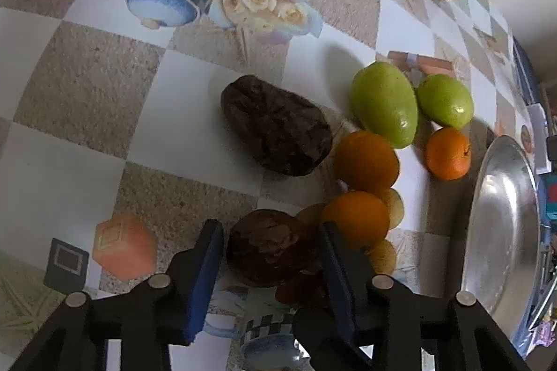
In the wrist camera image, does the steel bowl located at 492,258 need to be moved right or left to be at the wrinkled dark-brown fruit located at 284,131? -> left
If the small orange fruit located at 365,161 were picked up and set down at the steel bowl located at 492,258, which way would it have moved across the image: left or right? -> right
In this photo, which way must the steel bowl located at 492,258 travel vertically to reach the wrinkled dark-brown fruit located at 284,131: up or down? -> up
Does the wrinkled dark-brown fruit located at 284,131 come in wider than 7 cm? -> no
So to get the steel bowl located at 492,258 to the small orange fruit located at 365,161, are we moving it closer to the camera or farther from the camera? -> closer
